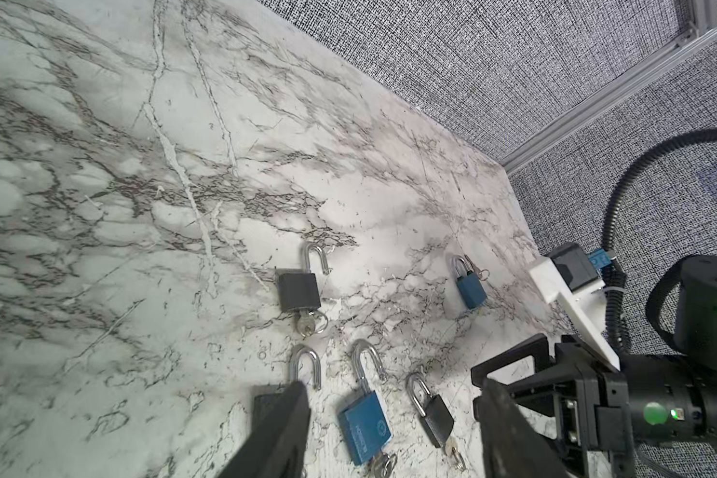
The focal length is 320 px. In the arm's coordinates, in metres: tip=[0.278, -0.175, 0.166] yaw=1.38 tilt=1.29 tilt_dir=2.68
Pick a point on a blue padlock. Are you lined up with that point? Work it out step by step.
Blue padlock: at (364, 424)
Going straight down, the gripper lands at: (196, 458)
Error right in the image: about 0.107 m
Error up in the image: about 0.026 m
Image right, in the arm's axes = (cos(yaw), sin(yaw)) = (cos(1.38), sin(1.38)) = (0.190, 0.982)
Image up, in the arm's axes = (-sin(yaw), cos(yaw)) = (-0.982, 0.190)
Move = error right * image right + error up * image up = 0.107 * (0.190, 0.982) + 0.026 * (-0.982, 0.190) = (-0.005, 0.110) m
New position = tip + move = (0.278, -0.175) + (-0.005, 0.110) = (0.273, -0.065) m
Distance to move = sqrt((-0.005)^2 + 0.110^2) = 0.110 m
Lined up (within 0.02 m)? 0.110 >= 0.02, so no
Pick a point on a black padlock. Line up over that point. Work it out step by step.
Black padlock: at (438, 421)
Going straight down, the gripper lands at: (196, 458)
Error right in the image: about 0.196 m
Error up in the image: about 0.037 m
Image right, in the arm's axes = (cos(yaw), sin(yaw)) = (cos(1.38), sin(1.38)) = (0.190, 0.982)
Image up, in the arm's axes = (-sin(yaw), cos(yaw)) = (-0.982, 0.190)
Move = error right * image right + error up * image up = 0.196 * (0.190, 0.982) + 0.037 * (-0.982, 0.190) = (0.001, 0.200) m
New position = tip + move = (0.278, -0.175) + (0.001, 0.200) = (0.279, 0.025) m
Distance to move = sqrt(0.001^2 + 0.200^2) = 0.200 m
Lined up already (within 0.02 m)? 0.200 >= 0.02, so no
